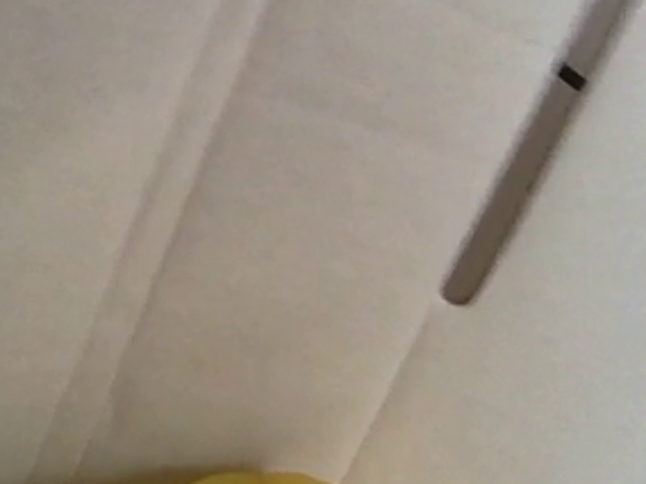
1. What's the camera depth reading for pixel (176, 105)?
1. 5.1 cm
2. 3.5 cm
3. 7.6 cm
4. 2.3 cm
3
2. Looking at this photo, what's the depth of pixel (581, 389)?
1. 10.4 cm
2. 41.6 cm
3. 26.2 cm
4. 16.5 cm
1
3. How far away does pixel (462, 121) sit from the point where this was shot?
1. 8.6 cm
2. 16.8 cm
3. 32.9 cm
4. 64.5 cm
1
4. Camera distance of pixel (137, 435)?
1. 19.3 cm
2. 4.0 cm
3. 8.8 cm
4. 1.8 cm
3
5. Measure the straight-line distance from pixel (572, 376) to pixel (158, 314).
1. 16.3 cm
2. 4.8 cm
3. 8.8 cm
2
6. Now find how far pixel (462, 121) is from pixel (428, 378).
1. 1.4 cm
2. 5.8 cm
3. 0.7 cm
4. 2.8 cm
4
7. How far from pixel (581, 389) is pixel (176, 105)?
1. 8.6 cm
2. 5.7 cm
2
